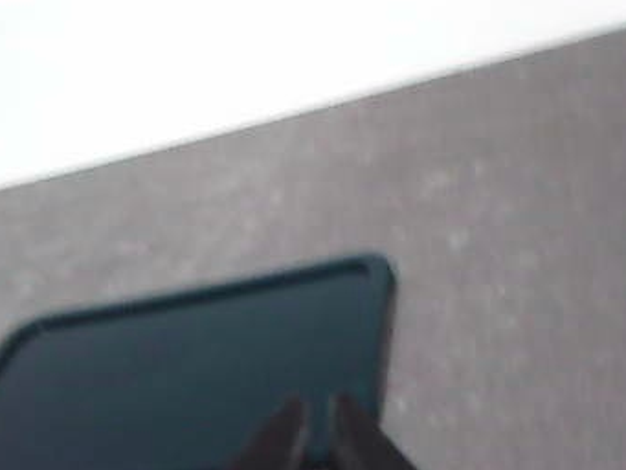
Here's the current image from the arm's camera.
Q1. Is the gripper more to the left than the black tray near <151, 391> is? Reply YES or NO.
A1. NO

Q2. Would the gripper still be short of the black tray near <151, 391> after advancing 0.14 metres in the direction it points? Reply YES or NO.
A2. YES

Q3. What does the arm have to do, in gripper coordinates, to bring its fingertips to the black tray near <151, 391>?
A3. 0.088 metres left / 0.174 metres down / 0.279 metres forward

